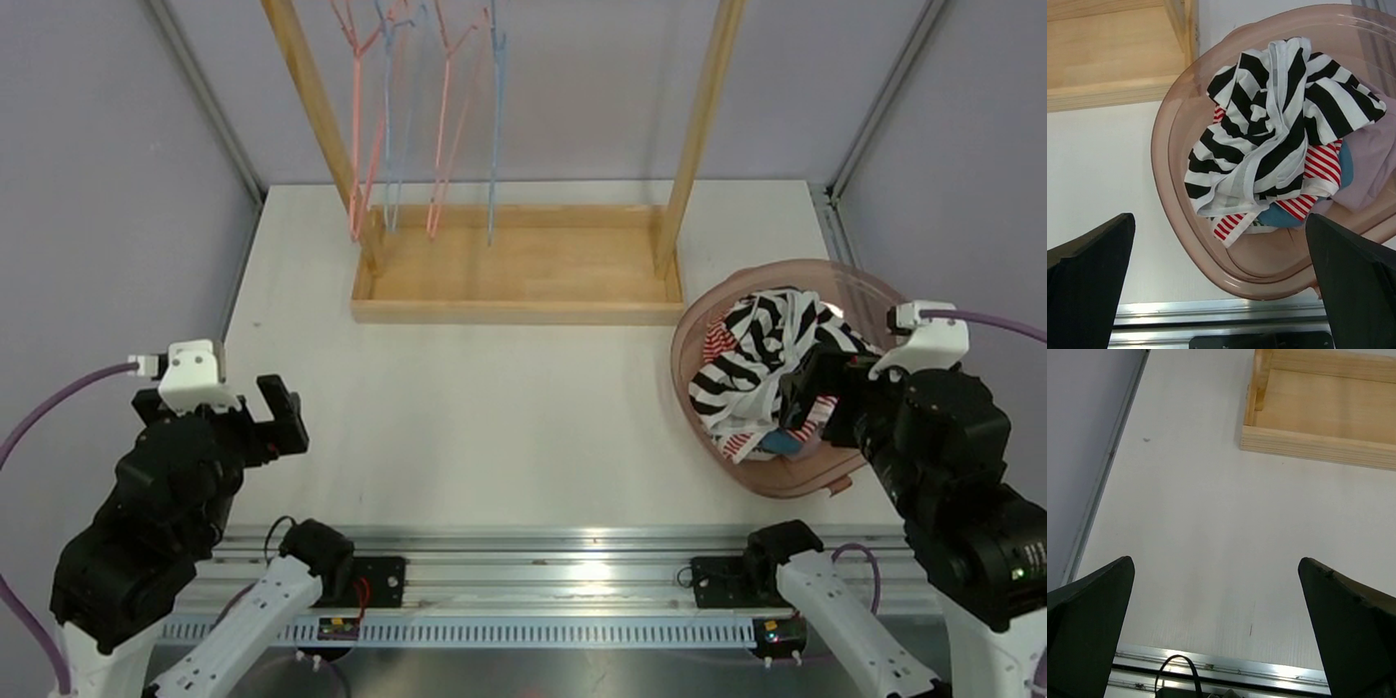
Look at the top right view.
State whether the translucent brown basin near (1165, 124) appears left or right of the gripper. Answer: I'm going with left.
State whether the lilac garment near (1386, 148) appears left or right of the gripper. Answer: I'm going with right.
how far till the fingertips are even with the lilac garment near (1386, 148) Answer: That'd be 23.8 cm.
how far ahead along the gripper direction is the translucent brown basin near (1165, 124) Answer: Around 24.7 cm to go.
